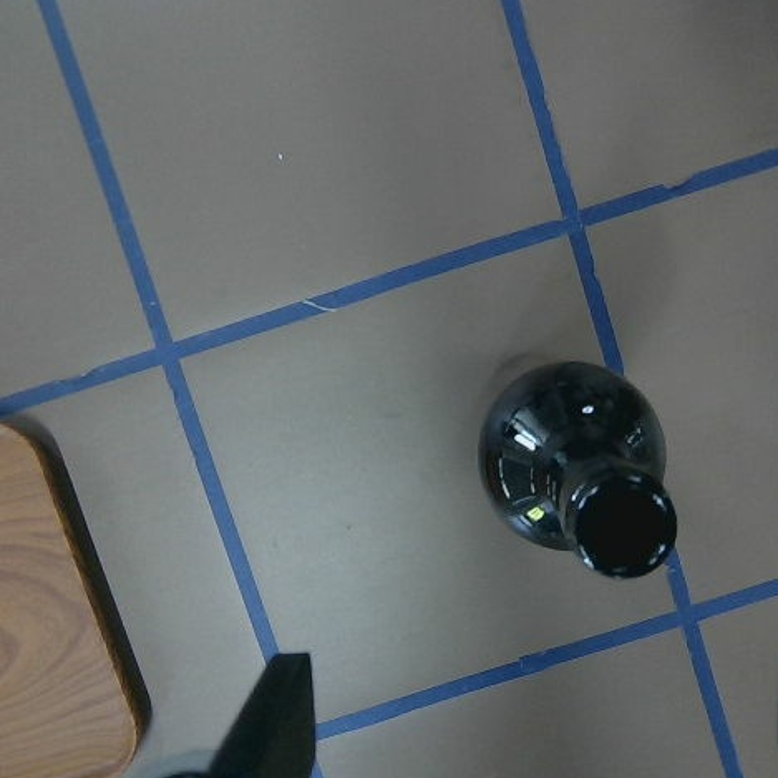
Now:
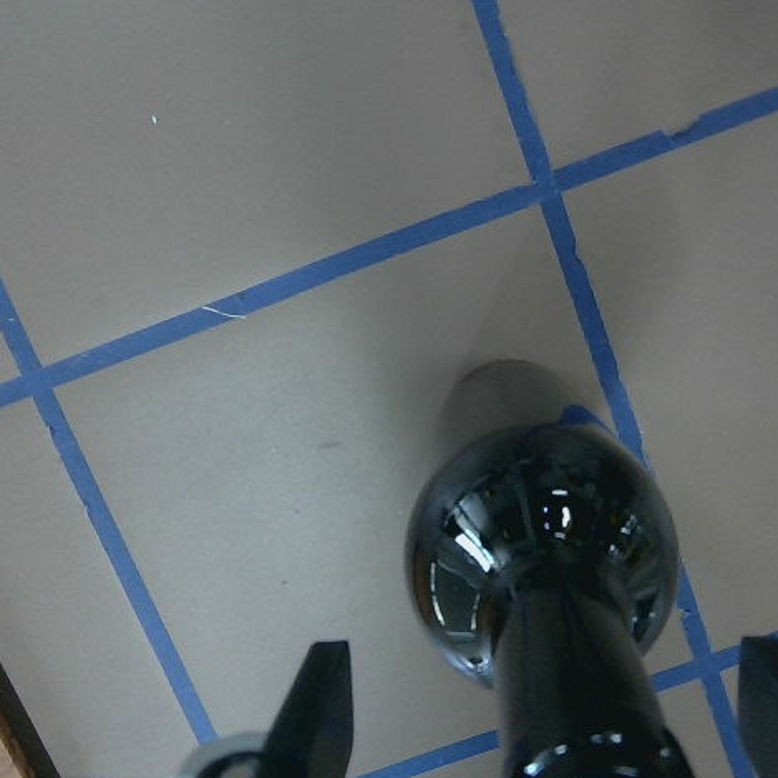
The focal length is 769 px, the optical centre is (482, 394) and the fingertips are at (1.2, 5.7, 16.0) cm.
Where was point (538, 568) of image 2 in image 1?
[573, 442]
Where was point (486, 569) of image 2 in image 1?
[534, 448]
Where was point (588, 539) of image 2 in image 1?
[609, 423]
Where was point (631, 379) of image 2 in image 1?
[633, 376]
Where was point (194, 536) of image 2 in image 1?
[279, 485]
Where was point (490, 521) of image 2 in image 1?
[537, 421]
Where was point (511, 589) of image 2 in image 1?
[556, 457]
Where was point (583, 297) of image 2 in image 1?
[598, 309]
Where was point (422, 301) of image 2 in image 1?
[473, 305]
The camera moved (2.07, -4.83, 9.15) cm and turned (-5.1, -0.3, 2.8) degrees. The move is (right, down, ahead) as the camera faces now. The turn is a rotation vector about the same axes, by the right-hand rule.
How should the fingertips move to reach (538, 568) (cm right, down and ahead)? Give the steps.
Match in image 1: (573, 442)
Lens distortion: small
With the camera's turn undone = (573, 442) rotated by (5.1, 0.3, -2.8) degrees = (578, 369)
Disparity in y = 369 − 568 = -199 px
Pixels from centre = 369 − 394 = -25 px
Depth = (focal length × move down − pixels from centre × move ahead) / disparity = (769 × (-4.83) − (-25) × 9.15) / (-199) = (-3714.27 − (-228.75)) / (-199) = -3485.52 / (-199) = 17.5 cm
Right of the camera = (x − centre x) × depth / focal length = (538 − 482) × 17.5 / 769 = 1.3 cm
Down from the camera = (y − centre y) × depth / focal length = (568 − 394) × 17.5 / 769 = 4.0 cm
From the fingertips = (right, down, depth) − fingertips = (1.3, 4.0, 17.5) − (1.2, 5.7, 16.0) = (0.1, -1.7, 1.5) cm
Between the fingers? no
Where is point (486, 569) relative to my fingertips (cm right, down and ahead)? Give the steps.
Match in image 1: (534, 448)
Lens distortion: small
With the camera's turn undone = (534, 448) rotated by (5.1, 0.3, -2.8) degrees = (539, 377)
Disparity in y = 377 − 569 = -192 px
Pixels from centre = 377 − 394 = -17 px
Depth = (focal length × move down − pixels from centre × move ahead) / disparity = (769 × (-4.83) − (-17) × 9.15) / (-192) = (-3714.27 − (-155.55)) / (-192) = -3558.72 / (-192) = 18.5 cm
Right of the camera = (x − centre x) × depth / focal length = (486 − 482) × 18.5 / 769 = 0.1 cm
Down from the camera = (y − centre y) × depth / focal length = (569 − 394) × 18.5 / 769 = 4.2 cm
From the fingertips = (right, down, depth) − fingertips = (0.1, 4.2, 18.5) − (1.2, 5.7, 16.0) = (-1.1, -1.5, 2.5) cm
Between the fingers? no
